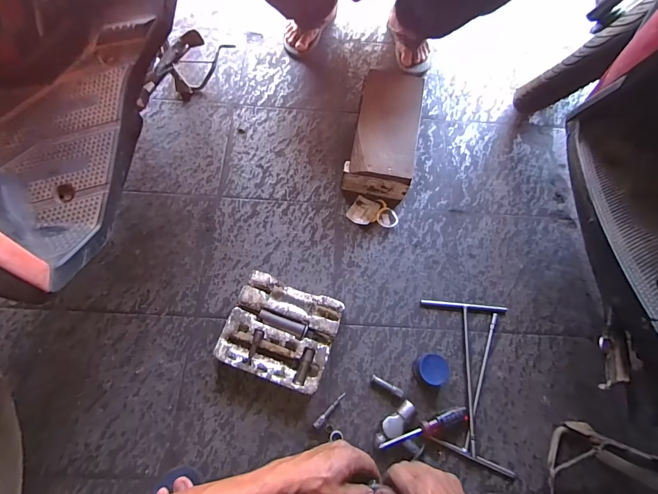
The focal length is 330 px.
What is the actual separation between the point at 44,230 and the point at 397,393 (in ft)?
2.166

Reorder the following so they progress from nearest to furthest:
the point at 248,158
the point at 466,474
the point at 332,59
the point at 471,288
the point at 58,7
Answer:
the point at 58,7
the point at 466,474
the point at 471,288
the point at 248,158
the point at 332,59

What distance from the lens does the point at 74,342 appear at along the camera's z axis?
68.2 cm

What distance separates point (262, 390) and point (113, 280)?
417mm

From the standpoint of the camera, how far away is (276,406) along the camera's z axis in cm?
65.5

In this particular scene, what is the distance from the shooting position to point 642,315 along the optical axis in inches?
17.67

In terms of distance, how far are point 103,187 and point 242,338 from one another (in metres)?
0.369

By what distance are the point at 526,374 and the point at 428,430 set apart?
9.98 inches

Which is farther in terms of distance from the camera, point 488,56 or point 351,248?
point 488,56

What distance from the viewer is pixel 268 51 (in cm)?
100.8

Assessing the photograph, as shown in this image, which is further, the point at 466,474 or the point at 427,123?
the point at 427,123

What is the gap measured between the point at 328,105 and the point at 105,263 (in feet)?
2.308

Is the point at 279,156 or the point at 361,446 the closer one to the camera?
the point at 361,446

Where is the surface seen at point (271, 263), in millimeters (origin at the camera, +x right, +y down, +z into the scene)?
(-134, 38, 765)

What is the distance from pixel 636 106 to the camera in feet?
2.026

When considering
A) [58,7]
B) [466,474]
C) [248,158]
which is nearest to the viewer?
[58,7]

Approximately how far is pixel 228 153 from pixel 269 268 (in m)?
0.341

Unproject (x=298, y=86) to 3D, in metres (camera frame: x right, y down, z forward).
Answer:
(-0.088, -0.471, 0.965)

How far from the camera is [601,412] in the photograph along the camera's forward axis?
65.0 cm

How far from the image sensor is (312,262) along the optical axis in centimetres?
77.3

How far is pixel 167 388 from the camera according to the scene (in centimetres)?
65.6

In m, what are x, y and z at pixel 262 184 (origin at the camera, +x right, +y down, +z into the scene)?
(-0.169, -0.160, 0.839)

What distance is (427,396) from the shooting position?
677mm
